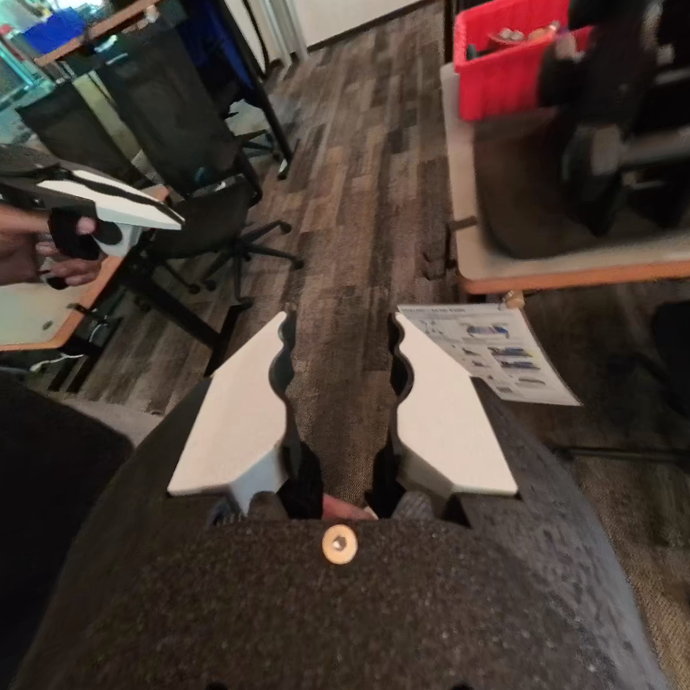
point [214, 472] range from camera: 0.065 m
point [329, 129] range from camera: 2.556 m
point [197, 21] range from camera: 1.966 m
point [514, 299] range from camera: 0.456 m
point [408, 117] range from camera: 2.250 m
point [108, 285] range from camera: 0.976 m
